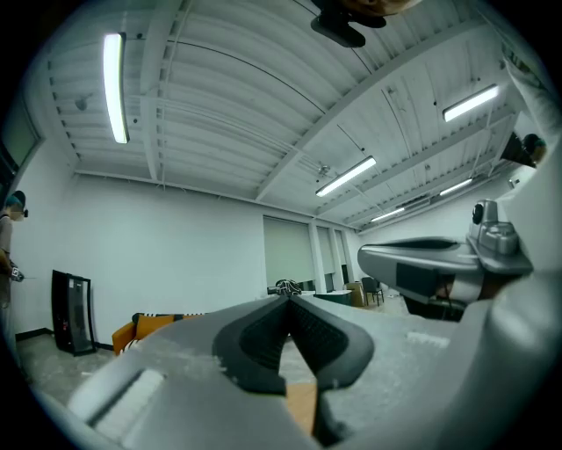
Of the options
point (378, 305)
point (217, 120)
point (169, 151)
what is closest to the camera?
point (217, 120)

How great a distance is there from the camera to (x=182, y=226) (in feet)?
6.028

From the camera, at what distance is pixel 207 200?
87.60 inches

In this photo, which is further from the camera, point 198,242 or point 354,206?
point 354,206

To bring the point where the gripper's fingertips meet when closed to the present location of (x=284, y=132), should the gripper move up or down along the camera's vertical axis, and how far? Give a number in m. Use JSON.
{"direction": "up", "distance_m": 1.356}

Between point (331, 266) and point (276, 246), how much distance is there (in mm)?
2125

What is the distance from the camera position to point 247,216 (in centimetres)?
263.3

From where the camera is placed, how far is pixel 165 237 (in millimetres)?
1629

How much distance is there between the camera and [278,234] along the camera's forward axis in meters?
3.079

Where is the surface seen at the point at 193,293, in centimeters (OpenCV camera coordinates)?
(-134.9, 92.7, 164.7)

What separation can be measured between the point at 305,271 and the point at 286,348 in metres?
1.839

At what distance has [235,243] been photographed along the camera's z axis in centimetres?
231.6

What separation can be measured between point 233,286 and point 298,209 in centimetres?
235.4

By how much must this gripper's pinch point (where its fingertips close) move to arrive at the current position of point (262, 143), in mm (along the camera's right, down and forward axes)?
(-321, -1274, 1547)

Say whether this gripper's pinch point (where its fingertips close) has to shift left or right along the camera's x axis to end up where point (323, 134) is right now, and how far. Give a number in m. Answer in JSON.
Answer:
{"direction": "right", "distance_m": 0.466}

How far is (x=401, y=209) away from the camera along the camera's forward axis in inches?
140.14

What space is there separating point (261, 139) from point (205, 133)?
2.422 ft

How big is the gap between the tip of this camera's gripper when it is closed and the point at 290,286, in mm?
2405

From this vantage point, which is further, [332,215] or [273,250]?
[332,215]

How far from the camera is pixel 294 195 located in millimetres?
3002

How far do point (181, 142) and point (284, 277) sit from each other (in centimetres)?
300.2

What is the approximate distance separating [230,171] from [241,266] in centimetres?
166.5

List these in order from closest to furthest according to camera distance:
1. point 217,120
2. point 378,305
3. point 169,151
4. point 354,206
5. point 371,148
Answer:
point 217,120
point 169,151
point 371,148
point 378,305
point 354,206

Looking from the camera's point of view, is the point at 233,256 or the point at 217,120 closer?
the point at 217,120

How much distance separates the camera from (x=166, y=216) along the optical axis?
171.4 cm

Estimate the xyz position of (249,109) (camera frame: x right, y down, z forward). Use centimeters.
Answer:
(-39.3, -137.7, 117.5)

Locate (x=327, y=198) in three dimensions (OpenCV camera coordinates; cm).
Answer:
(111.0, -83.2, 325.9)
